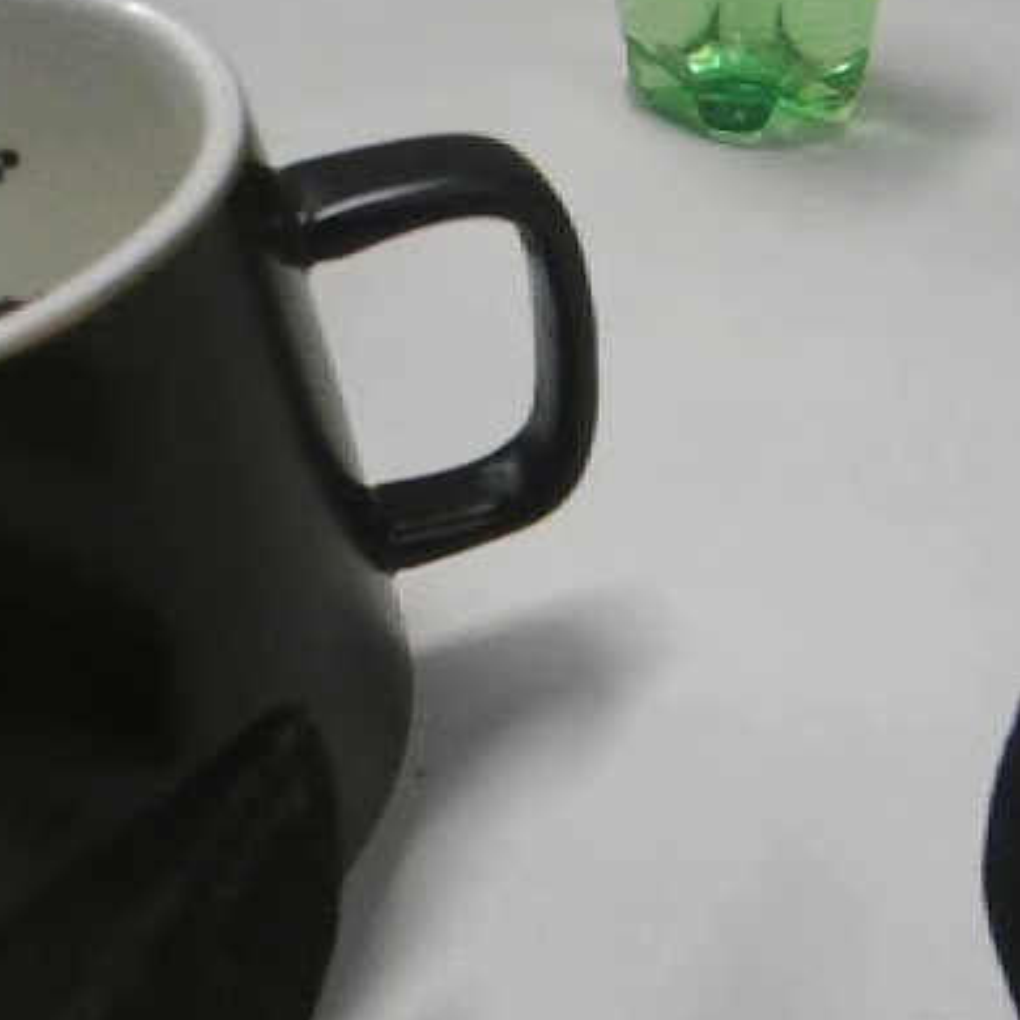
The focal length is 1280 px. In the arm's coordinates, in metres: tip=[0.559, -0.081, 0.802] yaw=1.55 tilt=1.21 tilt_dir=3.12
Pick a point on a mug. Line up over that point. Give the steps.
Mug: at (121, 547)
Where the gripper would land: (664, 995)
Offset right in the picture ≈ -0.045 m
Offset up in the picture ≈ 0.006 m
Picture right, in the arm's axes = (cos(yaw), sin(yaw)) = (cos(1.55), sin(1.55)) = (0.021, 1.000)
Picture up, in the arm's axes = (-sin(yaw), cos(yaw)) = (-1.000, 0.021)
Move = offset right × picture right + offset up × picture up = -0.045 × (0.021, 1.000) + 0.006 × (-1.000, 0.021) = (-0.007, -0.045) m
Goal = tip + move = (0.559, -0.081) + (-0.007, -0.045) = (0.552, -0.126) m
Length of the move = √((-0.007)² + (-0.045)²) = 0.046 m
Lined up already (within 0.02 m)? 0.046 ≥ 0.02, so no
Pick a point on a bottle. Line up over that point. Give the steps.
Bottle: at (744, 51)
Where the gripper would land: (664, 995)
Offset right in the picture ≈ 0.020 m
Offset up in the picture ≈ 0.223 m
Picture right, in the arm's axes = (cos(yaw), sin(yaw)) = (cos(1.55), sin(1.55)) = (0.021, 1.000)
Picture up, in the arm's axes = (-sin(yaw), cos(yaw)) = (-1.000, 0.021)
Move = offset right × picture right + offset up × picture up = 0.020 × (0.021, 1.000) + 0.223 × (-1.000, 0.021) = (-0.223, 0.025) m
Goal = tip + move = (0.559, -0.081) + (-0.223, 0.025) = (0.336, -0.056) m
Length of the move = √((-0.223)² + 0.025²) = 0.224 m
Lined up already (within 0.02 m)? 0.224 ≥ 0.02, so no
